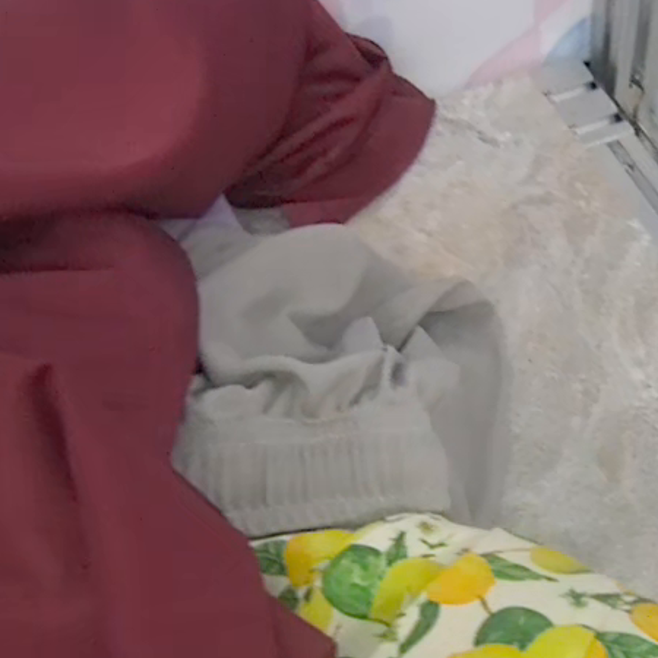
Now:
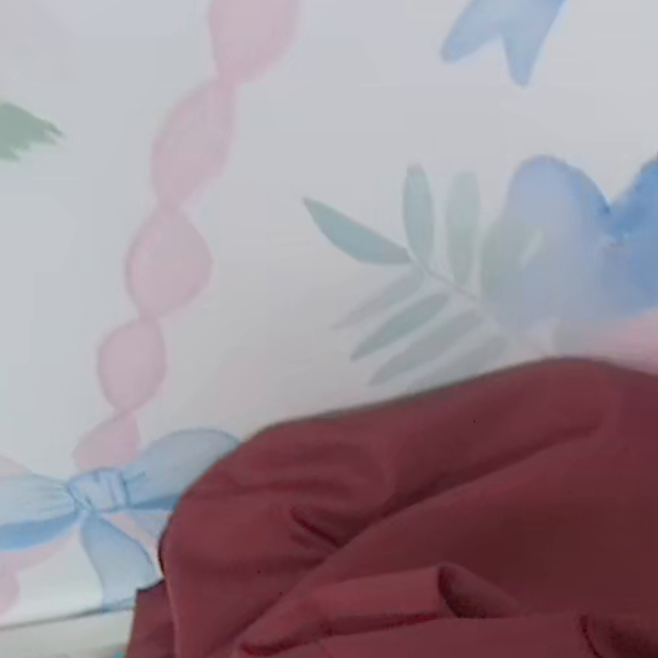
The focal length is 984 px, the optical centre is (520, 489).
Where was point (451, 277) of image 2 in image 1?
out of view
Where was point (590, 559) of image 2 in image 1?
[74, 58]
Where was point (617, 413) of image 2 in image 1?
out of view
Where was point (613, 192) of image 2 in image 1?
out of view
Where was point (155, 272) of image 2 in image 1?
out of view
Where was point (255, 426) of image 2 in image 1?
out of view
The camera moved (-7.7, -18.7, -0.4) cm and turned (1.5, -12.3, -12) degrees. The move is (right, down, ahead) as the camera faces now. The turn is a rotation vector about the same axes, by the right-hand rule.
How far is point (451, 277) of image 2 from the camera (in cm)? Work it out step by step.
Same point in image 1: out of view, so can't triangulate
Estimated depth ≈ 40.3 cm
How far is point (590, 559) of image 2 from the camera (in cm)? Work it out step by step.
Same point in image 1: (74, 58)
Lens distortion: small, but non-square pixels can throw off triangulation
Estimated depth ≈ 39.3 cm
